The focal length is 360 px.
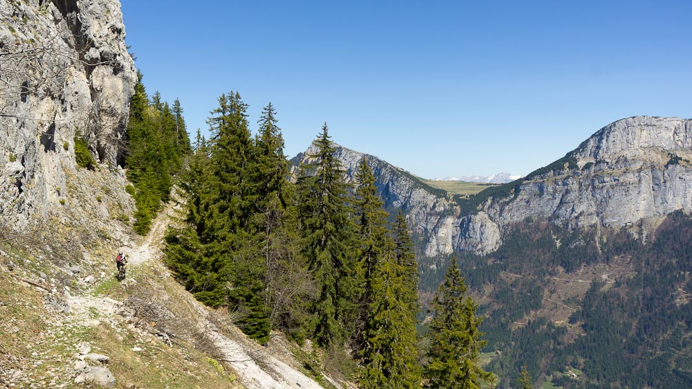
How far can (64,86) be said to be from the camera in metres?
23.4

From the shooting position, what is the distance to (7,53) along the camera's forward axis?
6625mm

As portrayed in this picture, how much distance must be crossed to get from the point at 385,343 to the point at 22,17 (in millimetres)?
29460

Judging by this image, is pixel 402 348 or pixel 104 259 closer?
pixel 104 259

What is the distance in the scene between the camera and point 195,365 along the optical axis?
13.8 m

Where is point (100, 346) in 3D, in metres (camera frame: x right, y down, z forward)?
(-7.73, 4.79, 11.20)

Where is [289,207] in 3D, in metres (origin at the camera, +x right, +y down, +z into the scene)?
(-4.80, 1.15, 30.22)

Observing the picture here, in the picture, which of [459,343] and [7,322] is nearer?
[7,322]

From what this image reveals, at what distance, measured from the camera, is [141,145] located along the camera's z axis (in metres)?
38.8

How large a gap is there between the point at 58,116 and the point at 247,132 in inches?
516

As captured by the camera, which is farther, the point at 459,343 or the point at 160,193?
the point at 160,193

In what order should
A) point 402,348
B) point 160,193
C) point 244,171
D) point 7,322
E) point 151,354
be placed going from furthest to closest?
point 160,193, point 244,171, point 402,348, point 151,354, point 7,322

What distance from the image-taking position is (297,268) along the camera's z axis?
28.3m

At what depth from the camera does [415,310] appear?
46.4m

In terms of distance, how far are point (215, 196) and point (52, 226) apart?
940cm

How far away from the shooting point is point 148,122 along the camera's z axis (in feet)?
138

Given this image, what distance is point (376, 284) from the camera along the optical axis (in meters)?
25.9

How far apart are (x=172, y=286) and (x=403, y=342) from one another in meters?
16.7

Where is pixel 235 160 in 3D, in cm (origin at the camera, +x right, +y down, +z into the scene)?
(-963, -293, 3100)

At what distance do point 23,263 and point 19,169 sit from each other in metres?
4.61

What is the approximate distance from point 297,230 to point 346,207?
525 centimetres

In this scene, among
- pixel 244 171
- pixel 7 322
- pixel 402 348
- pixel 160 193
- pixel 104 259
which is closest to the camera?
pixel 7 322

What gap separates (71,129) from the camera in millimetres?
26406
